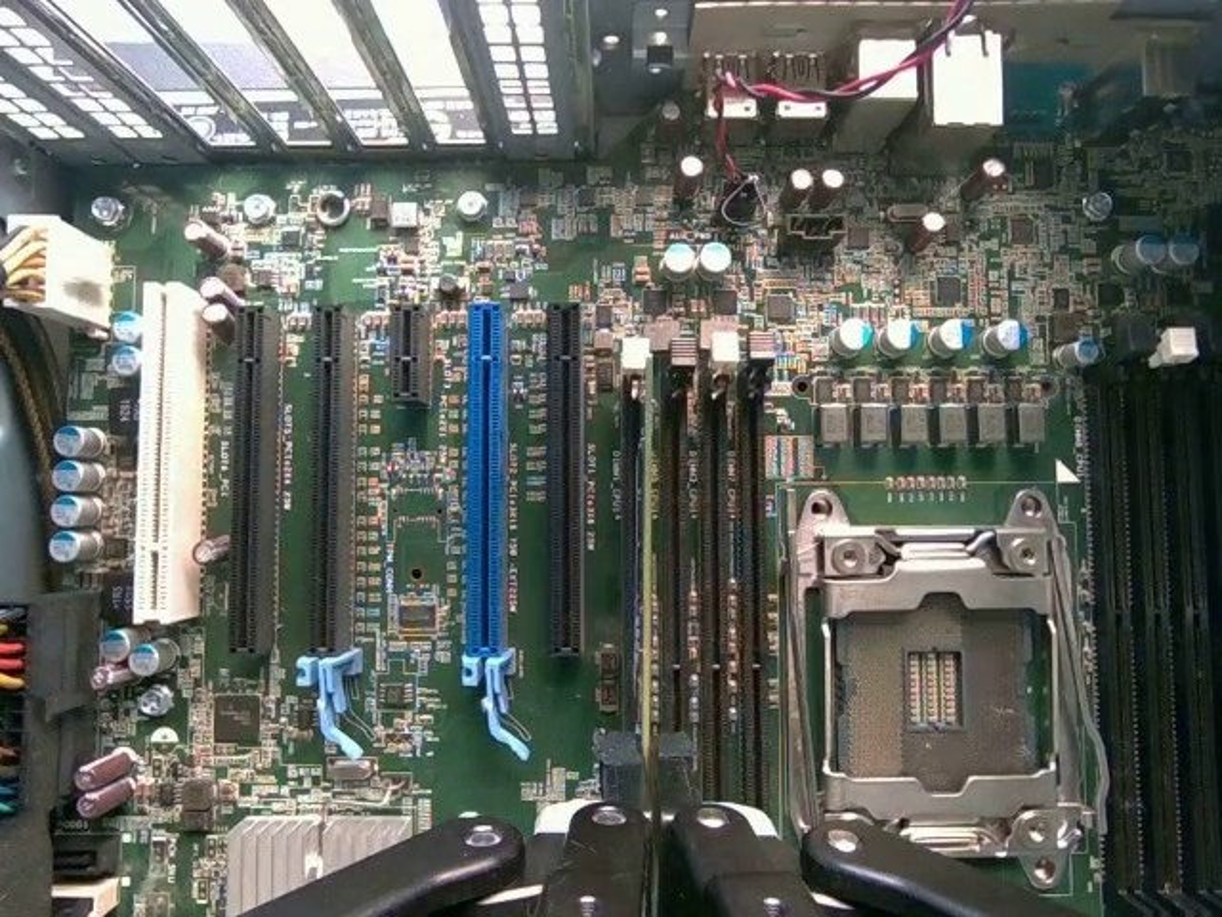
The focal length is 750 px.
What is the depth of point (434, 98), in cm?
17.9
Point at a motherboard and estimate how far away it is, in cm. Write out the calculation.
Position in the image: (527, 488)
Opposite edges: (65, 523), (1089, 519)
Size in pixels = √((1089 - 65)² + (523 - 519)²) = 1024 px
Real size ≈ 27.0 cm
Depth = focal length · real size / size in pixels = 750 · 27.0 / 1024 = 19.8 cm
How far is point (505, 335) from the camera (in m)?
0.20
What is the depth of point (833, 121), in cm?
19.5
